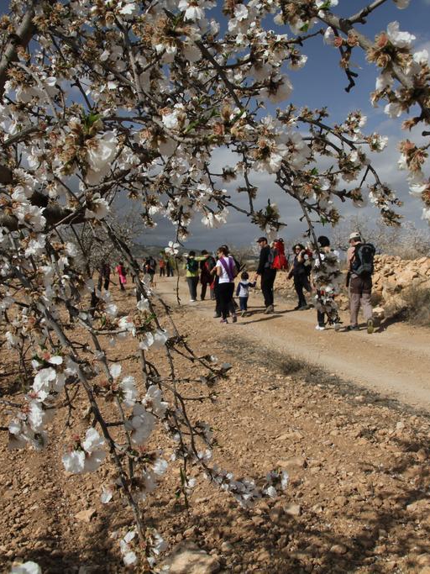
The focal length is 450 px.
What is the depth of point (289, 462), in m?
4.15
